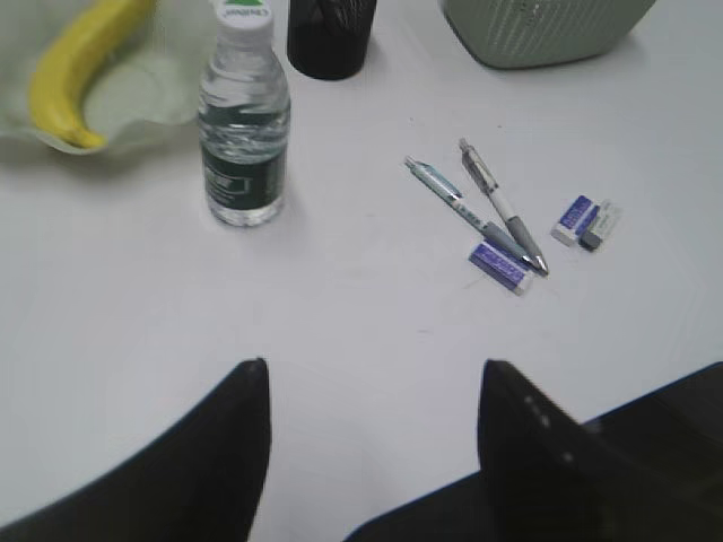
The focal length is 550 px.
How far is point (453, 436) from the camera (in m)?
0.37
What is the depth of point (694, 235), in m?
0.50
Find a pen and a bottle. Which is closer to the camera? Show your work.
Pen: pixel (472, 163), depth ≈ 48.9 cm
Bottle: pixel (244, 110), depth ≈ 32.8 cm
Comparison: 32.8 < 48.9
Answer: bottle
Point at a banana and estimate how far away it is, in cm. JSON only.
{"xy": [73, 59], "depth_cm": 44.2}
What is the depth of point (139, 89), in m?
0.48
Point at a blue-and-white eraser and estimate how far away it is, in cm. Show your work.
Position in the image: (493, 260)
Endpoints: (477, 248), (529, 286)
Apparent size = √((529 - 477)² + (286 - 248)²) = 64 px
Physical size ≈ 4.9 cm
Distance = focal length · physical size / apparent size = 550 · 4.9 / 64 = 42.1 cm
